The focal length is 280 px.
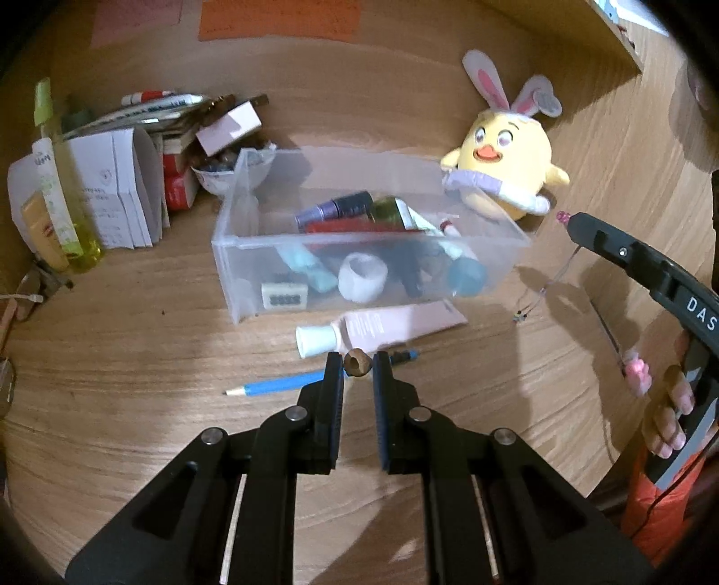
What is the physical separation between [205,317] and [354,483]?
162 mm

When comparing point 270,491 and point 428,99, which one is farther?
point 428,99

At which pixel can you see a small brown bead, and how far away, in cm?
[357, 363], 12.3 cm

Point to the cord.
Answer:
(565, 264)

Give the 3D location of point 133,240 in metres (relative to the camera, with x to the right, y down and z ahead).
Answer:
(-0.240, -0.054, 0.217)

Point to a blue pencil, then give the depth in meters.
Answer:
[279,385], 0.166 meters

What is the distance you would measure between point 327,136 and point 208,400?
0.36 m

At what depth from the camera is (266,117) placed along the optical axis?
12.14 inches

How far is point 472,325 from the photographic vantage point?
0.780ft

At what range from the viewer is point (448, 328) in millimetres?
230

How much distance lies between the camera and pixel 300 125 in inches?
13.10

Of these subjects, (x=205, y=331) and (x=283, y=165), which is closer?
(x=205, y=331)

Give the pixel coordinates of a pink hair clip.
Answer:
(635, 375)

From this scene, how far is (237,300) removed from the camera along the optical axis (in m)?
0.18

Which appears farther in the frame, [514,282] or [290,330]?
[514,282]

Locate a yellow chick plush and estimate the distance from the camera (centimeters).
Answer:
(505, 173), 31.2 centimeters

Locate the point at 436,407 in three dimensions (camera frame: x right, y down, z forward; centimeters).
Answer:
(5.4, 8.2, 17.7)

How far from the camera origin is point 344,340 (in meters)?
0.19

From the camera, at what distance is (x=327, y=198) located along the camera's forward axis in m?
0.31

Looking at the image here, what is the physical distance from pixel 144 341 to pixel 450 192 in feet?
1.22

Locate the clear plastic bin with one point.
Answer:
(359,246)

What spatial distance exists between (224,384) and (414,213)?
0.892 ft

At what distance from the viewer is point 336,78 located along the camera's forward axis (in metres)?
0.29
